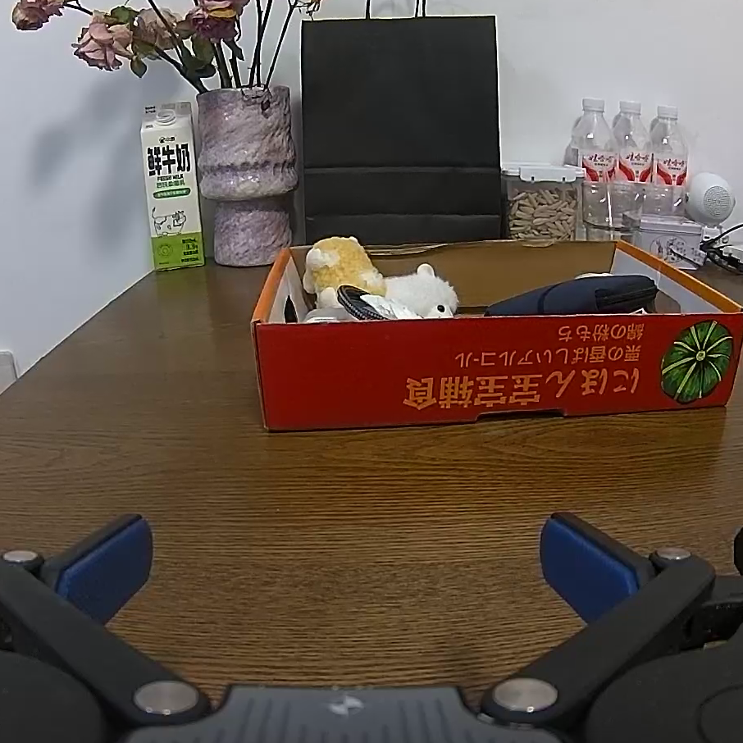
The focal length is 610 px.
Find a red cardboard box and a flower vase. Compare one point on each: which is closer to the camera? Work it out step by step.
Red cardboard box: pixel (322, 376), depth ≈ 36.3 cm
Flower vase: pixel (245, 161), depth ≈ 75.0 cm
Comparison: 36.3 < 75.0
Closer: red cardboard box
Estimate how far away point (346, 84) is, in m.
0.72
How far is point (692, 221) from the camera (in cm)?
74.5
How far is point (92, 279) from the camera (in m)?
0.95
